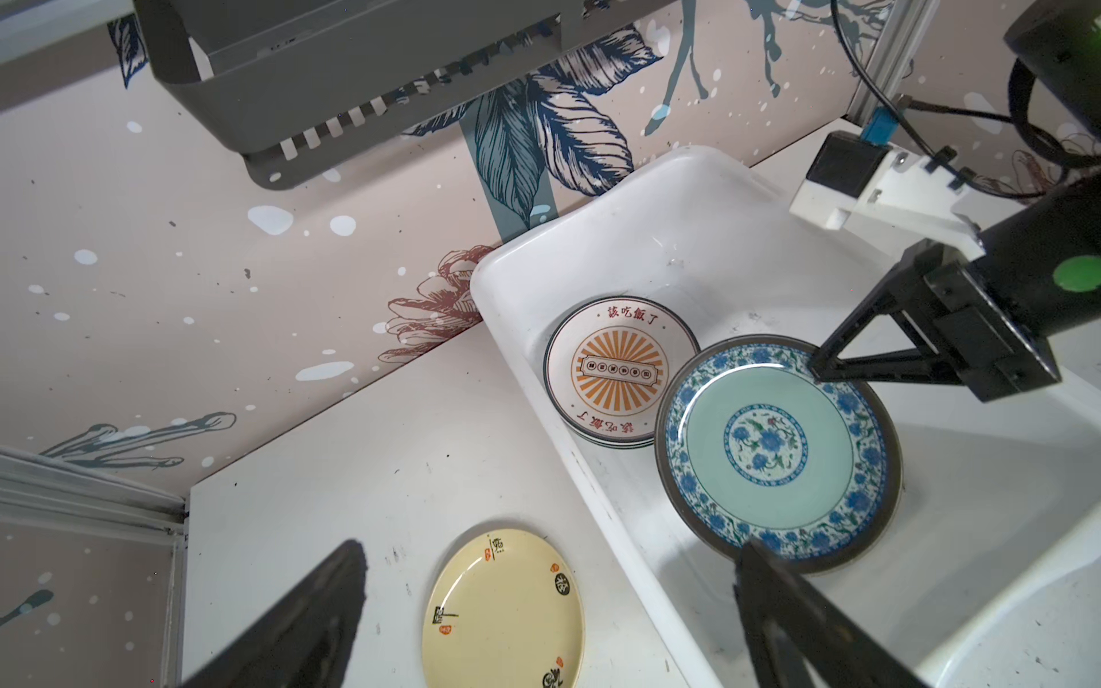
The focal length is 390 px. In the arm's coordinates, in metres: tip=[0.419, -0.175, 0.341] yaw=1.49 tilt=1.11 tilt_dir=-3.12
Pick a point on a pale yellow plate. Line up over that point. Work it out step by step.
Pale yellow plate: at (502, 634)
Going straight down, the gripper lands at: (609, 617)
Error right in the image: about -0.100 m
Error up in the image: about -0.012 m
Image right, in the arm's axes = (cos(yaw), sin(yaw)) = (cos(1.49), sin(1.49)) = (0.081, 0.997)
Image up, in the arm's axes = (-sin(yaw), cos(yaw)) = (-0.997, 0.081)
Move = error right * image right + error up * image up = -0.100 * (0.081, 0.997) + (-0.012) * (-0.997, 0.081) = (0.004, -0.101) m
New position = tip + move = (0.419, -0.175) + (0.004, -0.101) = (0.423, -0.276) m
Distance to move = sqrt(0.004^2 + (-0.101)^2) = 0.101 m
Lined up before the move (within 0.02 m)? 0.101 >= 0.02, so no
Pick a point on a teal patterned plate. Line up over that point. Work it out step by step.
Teal patterned plate: at (777, 450)
Going straight down, the gripper lands at: (609, 617)
Error right in the image: about 0.136 m
Error up in the image: about 0.086 m
Image right, in the arm's axes = (cos(yaw), sin(yaw)) = (cos(1.49), sin(1.49)) = (0.081, 0.997)
Image up, in the arm's axes = (-sin(yaw), cos(yaw)) = (-0.997, 0.081)
Move = error right * image right + error up * image up = 0.136 * (0.081, 0.997) + 0.086 * (-0.997, 0.081) = (-0.075, 0.143) m
New position = tip + move = (0.419, -0.175) + (-0.075, 0.143) = (0.344, -0.032) m
Distance to move = sqrt((-0.075)^2 + 0.143^2) = 0.161 m
Lined up before the move (within 0.02 m)? 0.161 >= 0.02, so no
